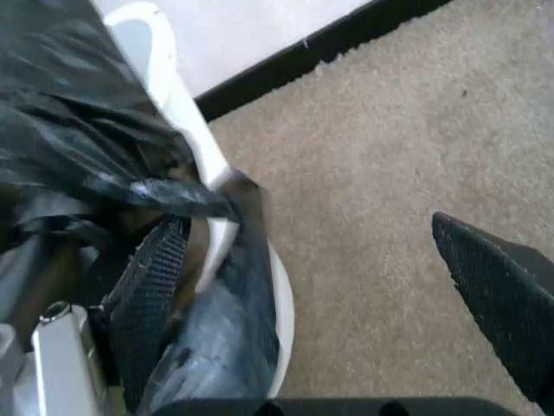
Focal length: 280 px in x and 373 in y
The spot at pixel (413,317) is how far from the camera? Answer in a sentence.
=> Looking through the camera, the spot at pixel (413,317) is about 29.7 centimetres away.
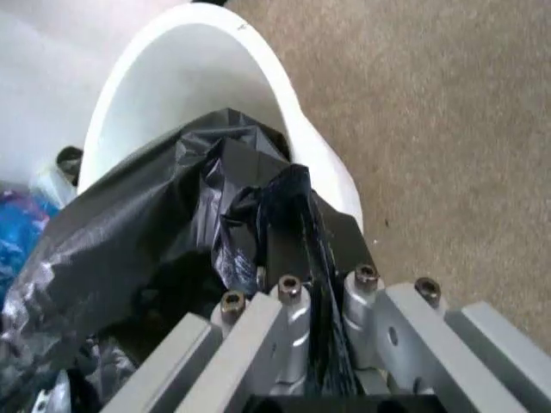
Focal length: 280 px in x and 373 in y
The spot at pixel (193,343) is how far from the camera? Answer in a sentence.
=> Looking through the camera, the spot at pixel (193,343) is about 7.2 centimetres away.
